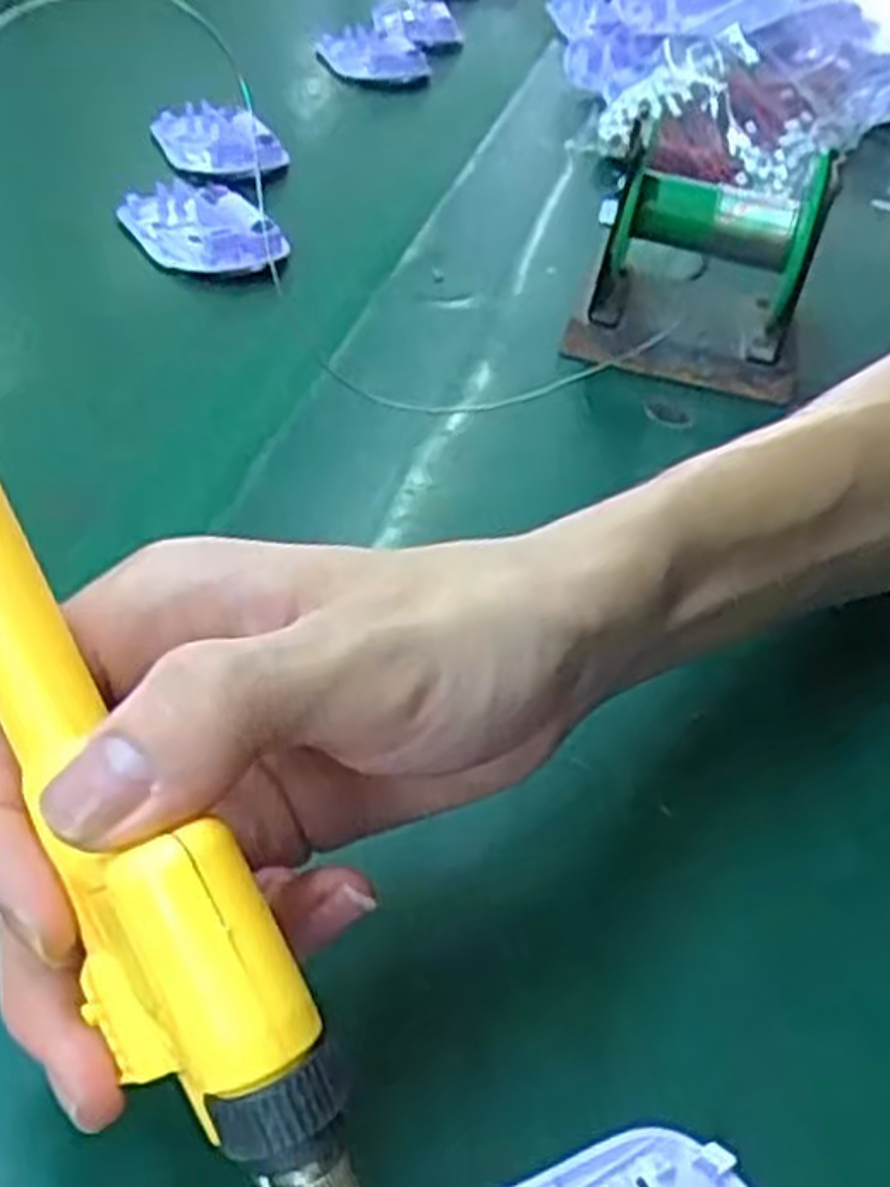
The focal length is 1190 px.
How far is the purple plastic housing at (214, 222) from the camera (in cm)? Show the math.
Opposite edges: (115, 217), (287, 239)
Actual size ≈ 8.1 cm
Apparent size = √((287 - 115)² + (239 - 217)²) = 173 px
Distance from the camera = focal length · actual size / apparent size = 1190 · 8.1 / 173 = 55.7 cm
